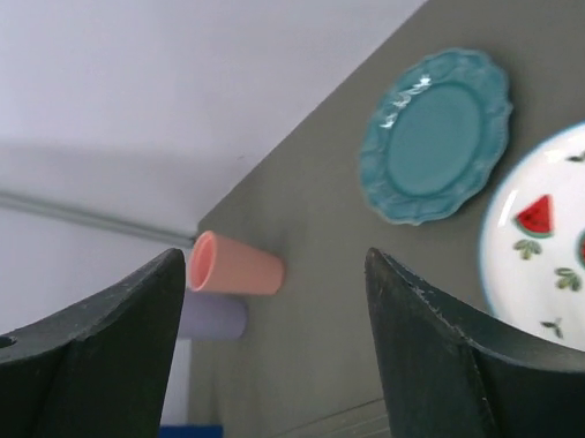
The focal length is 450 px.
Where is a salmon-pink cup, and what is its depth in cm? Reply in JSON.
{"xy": [225, 265], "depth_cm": 63.7}
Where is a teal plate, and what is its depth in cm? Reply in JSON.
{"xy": [439, 133], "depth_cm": 50.5}
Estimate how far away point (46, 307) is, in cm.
87.6
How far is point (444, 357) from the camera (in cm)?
7.8
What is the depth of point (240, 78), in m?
0.702
